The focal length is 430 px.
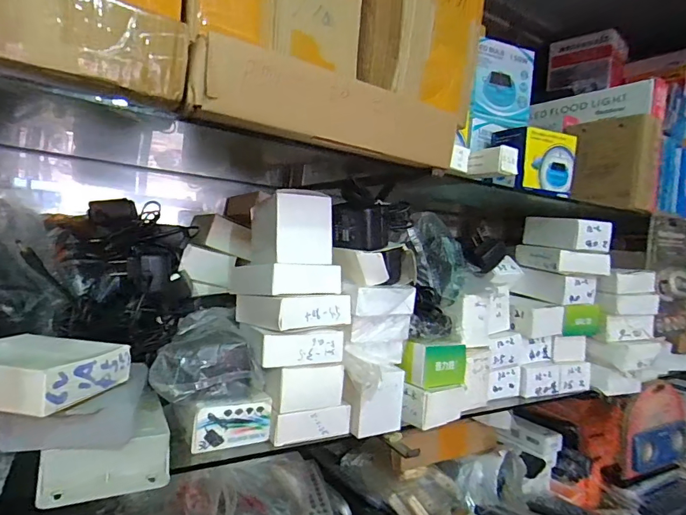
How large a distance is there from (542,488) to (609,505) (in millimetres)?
155

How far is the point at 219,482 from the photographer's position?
517mm

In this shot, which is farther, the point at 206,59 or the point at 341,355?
the point at 341,355

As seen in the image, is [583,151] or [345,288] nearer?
[345,288]

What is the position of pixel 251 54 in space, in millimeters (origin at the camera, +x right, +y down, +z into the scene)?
(-64, -142, 299)

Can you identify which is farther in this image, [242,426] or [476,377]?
[476,377]

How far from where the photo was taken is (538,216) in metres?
0.62

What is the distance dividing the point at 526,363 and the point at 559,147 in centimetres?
31.7

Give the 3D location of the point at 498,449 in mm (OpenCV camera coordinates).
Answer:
(265, 328, 730)

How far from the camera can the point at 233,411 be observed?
0.37m

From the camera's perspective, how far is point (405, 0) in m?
0.39

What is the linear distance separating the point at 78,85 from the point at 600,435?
0.99 metres

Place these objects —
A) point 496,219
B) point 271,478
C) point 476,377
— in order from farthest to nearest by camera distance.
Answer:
point 496,219
point 271,478
point 476,377

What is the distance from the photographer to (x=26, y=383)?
0.849ft

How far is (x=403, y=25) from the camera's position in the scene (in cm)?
38.7

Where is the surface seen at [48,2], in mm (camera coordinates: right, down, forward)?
(-171, -148, 249)

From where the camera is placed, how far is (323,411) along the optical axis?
1.346 feet

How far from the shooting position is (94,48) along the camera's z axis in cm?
26.3

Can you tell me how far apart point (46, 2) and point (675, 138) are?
0.88 metres

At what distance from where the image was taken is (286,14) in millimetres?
373

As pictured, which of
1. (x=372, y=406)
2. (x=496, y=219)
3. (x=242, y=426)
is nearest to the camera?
(x=242, y=426)

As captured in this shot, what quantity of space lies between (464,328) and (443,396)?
0.294 ft

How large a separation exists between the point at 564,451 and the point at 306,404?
1.970 ft
